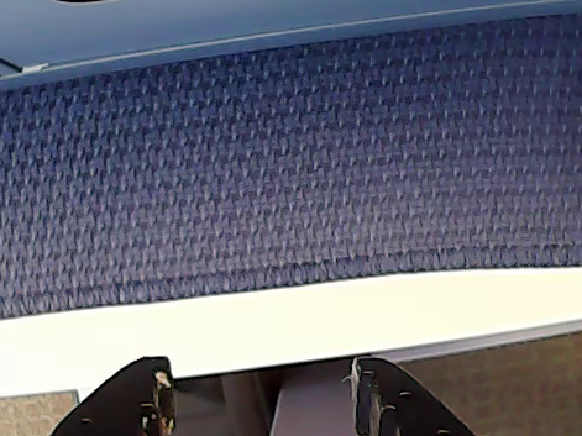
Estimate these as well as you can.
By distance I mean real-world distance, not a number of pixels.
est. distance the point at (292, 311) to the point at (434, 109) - 9 cm
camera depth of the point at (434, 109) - 28 cm
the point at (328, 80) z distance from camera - 28 cm
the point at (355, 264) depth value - 28 cm
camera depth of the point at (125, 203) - 28 cm
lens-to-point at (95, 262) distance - 28 cm
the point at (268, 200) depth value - 28 cm
